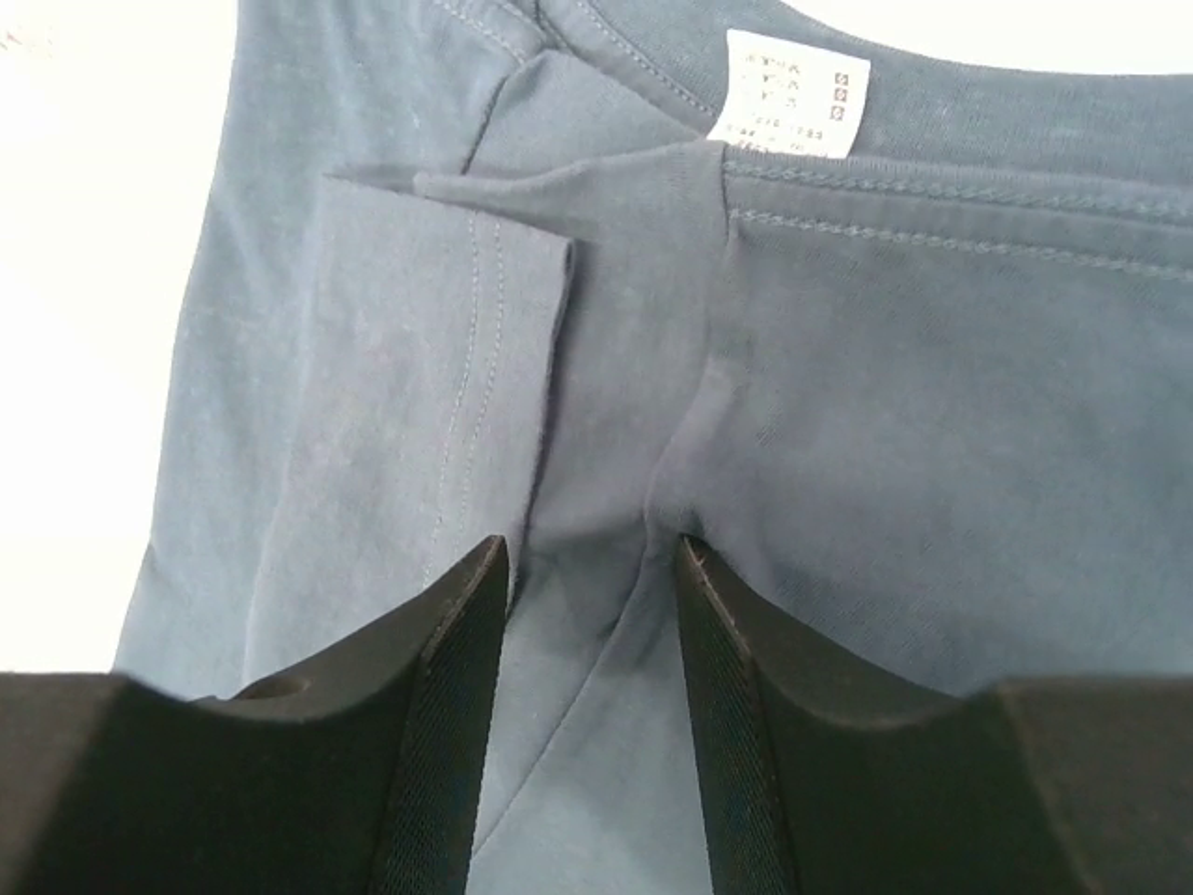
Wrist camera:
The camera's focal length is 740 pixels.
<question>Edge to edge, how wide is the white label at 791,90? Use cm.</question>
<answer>I'd estimate 2.5 cm.</answer>
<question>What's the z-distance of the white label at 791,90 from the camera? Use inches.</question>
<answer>About 5.1 in from the camera.</answer>
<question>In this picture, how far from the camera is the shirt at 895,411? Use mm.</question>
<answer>That's 132 mm.</answer>
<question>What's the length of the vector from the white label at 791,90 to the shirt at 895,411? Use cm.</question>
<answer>Looks like 6.0 cm.</answer>
